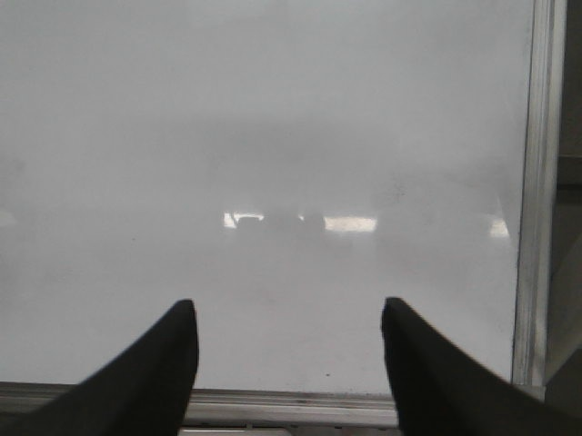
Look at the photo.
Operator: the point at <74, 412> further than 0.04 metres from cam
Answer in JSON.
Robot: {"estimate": true}
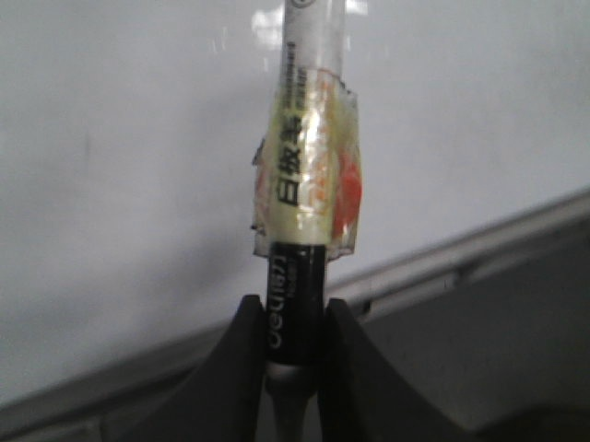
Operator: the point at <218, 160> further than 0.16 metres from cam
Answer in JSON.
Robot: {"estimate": true}
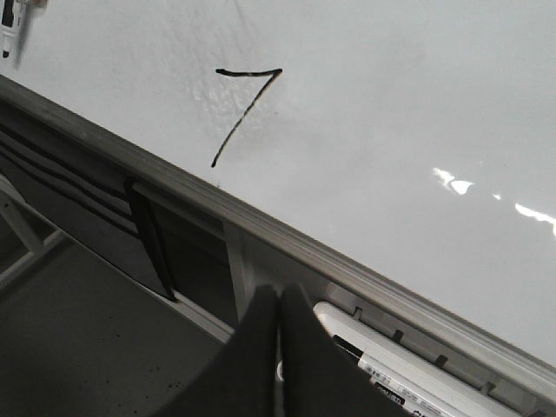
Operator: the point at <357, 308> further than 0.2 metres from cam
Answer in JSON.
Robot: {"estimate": true}
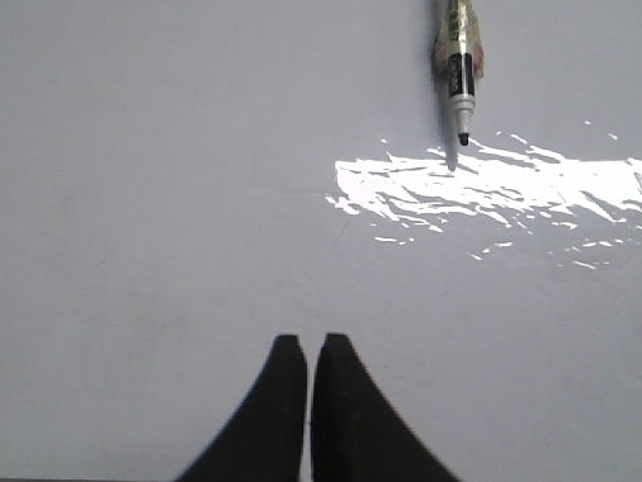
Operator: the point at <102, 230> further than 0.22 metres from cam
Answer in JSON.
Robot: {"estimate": true}
